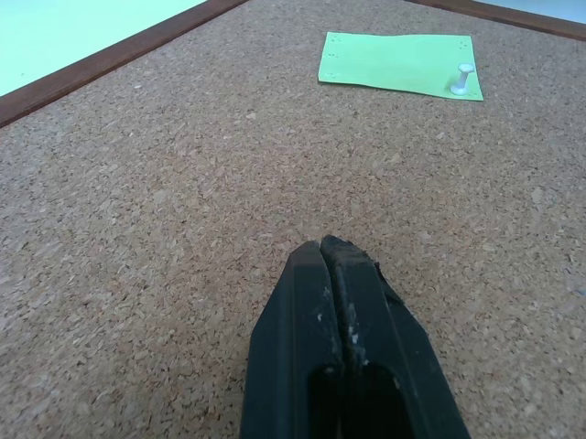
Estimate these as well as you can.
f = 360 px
Where along the depth axis is the white pin near (462, 80), counting from the camera (m)? Leave out the unit. 0.157
Where along the depth axis is pixel (578, 285), counting from the camera (m)? Leave out the unit. 0.099
Where along the depth axis is pixel (490, 275), counting from the camera (m)? Leave out the unit. 0.101
